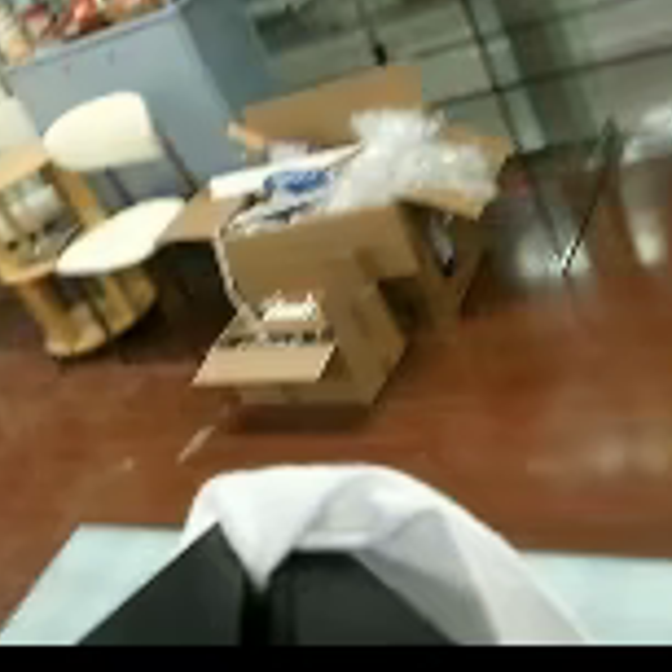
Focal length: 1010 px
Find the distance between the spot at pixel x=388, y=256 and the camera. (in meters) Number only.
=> 2.71
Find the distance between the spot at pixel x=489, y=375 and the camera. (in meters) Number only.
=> 2.57
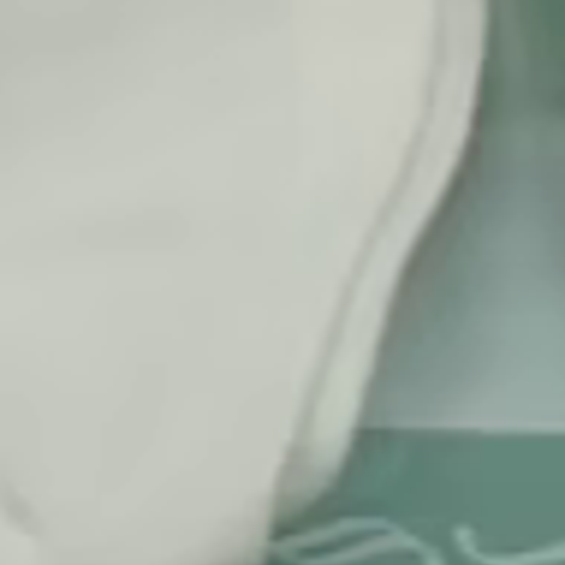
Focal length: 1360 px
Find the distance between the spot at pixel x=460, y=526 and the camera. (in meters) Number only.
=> 0.20
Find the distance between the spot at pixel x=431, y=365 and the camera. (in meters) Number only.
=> 0.20
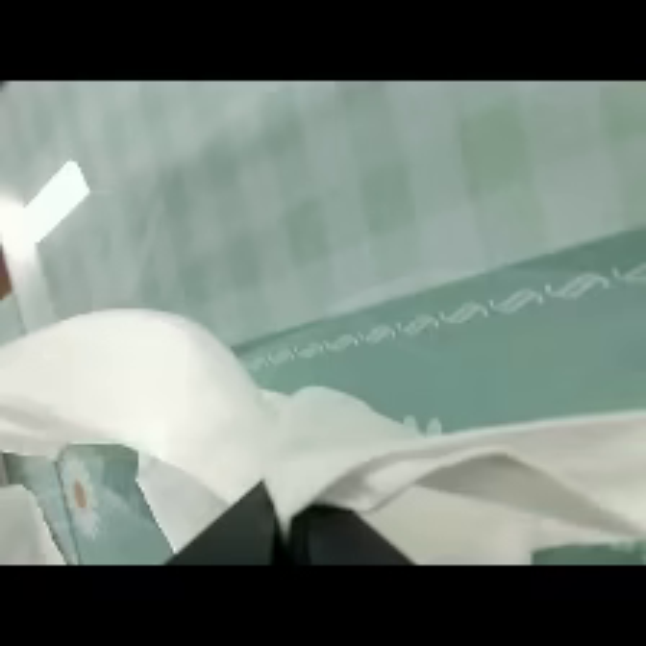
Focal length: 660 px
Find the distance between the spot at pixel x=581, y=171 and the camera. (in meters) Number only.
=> 0.33
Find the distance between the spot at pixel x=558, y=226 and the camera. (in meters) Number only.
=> 0.34
